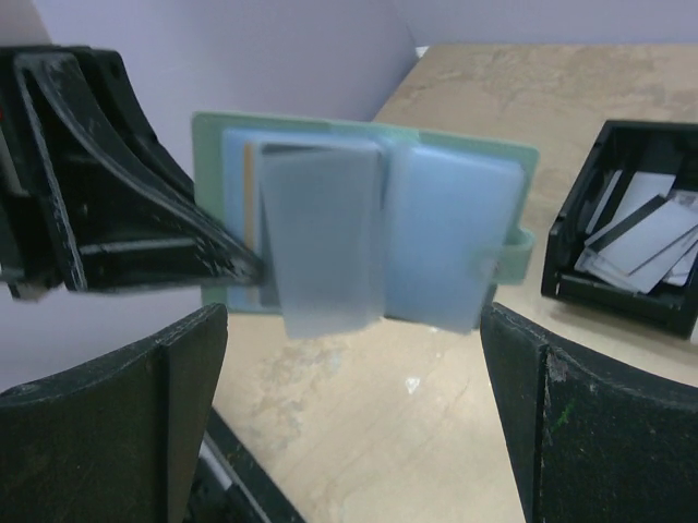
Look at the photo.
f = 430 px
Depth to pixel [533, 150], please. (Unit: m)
0.192 metres
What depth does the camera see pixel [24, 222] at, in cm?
16.8 centimetres
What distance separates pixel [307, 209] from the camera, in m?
0.195 metres
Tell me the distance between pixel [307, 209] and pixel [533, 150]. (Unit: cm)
10.6 centimetres
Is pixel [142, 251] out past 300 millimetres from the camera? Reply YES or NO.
NO
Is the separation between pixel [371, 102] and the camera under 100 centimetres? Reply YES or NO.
YES
